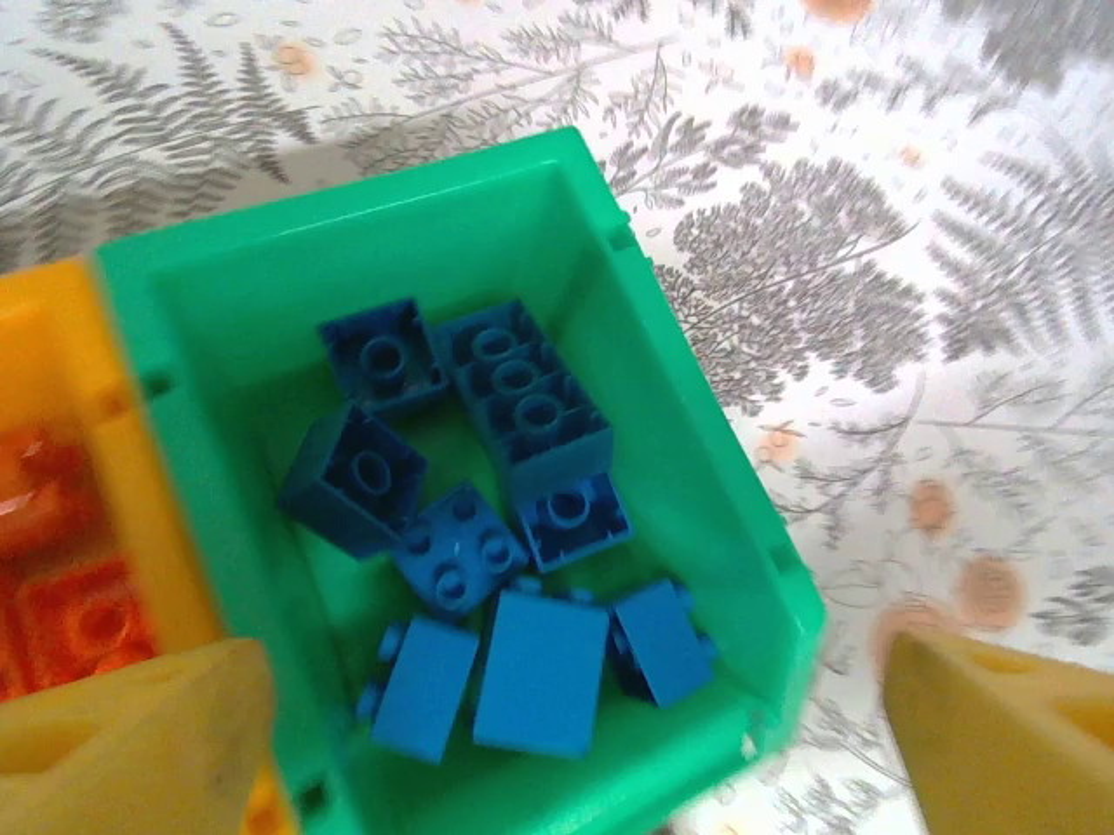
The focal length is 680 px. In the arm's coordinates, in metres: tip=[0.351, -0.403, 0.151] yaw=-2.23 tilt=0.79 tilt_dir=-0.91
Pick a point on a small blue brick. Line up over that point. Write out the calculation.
Small blue brick: pixel (540, 688)
Going straight down, the gripper lands at: (491, 651)
Gap right in the image ≈ 0.014 m
Gap up in the image ≈ -0.010 m
Image right, in the arm's axes = (cos(yaw), sin(yaw)) = (cos(-2.23), sin(-2.23)) = (-0.612, -0.790)
Image up, in the arm's axes = (-sin(yaw), cos(yaw)) = (0.790, -0.612)
Move = gap right × image right + gap up × image up = 0.014 × (-0.612, -0.790) + (-0.010) × (0.790, -0.612) = (-0.016, -0.005) m
Goal = tip + move = (0.351, -0.403) + (-0.016, -0.005) = (0.335, -0.408) m
Length of the move = √((-0.016)² + (-0.005)²) = 0.017 m
Lined up to begin with (within 0.02 m)? 0.017 < 0.02, so yes
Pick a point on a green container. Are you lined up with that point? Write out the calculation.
Green container: pixel (221, 300)
Going straight down, the gripper lands at: (491, 651)
Gap right in the image ≈ -0.071 m
Gap up in the image ≈ 0.084 m
Image right, in the arm's axes = (cos(yaw), sin(yaw)) = (cos(-2.23), sin(-2.23)) = (-0.612, -0.790)
Image up, in the arm's axes = (-sin(yaw), cos(yaw)) = (0.790, -0.612)
Move = gap right × image right + gap up × image up = -0.071 × (-0.612, -0.790) + 0.084 × (0.790, -0.612) = (0.110, 0.005) m
Goal = tip + move = (0.351, -0.403) + (0.110, 0.005) = (0.461, -0.398) m
Length of the move = √(0.110² + 0.005²) = 0.110 m
Lined up (within 0.02 m)? 0.110 ≥ 0.02, so no
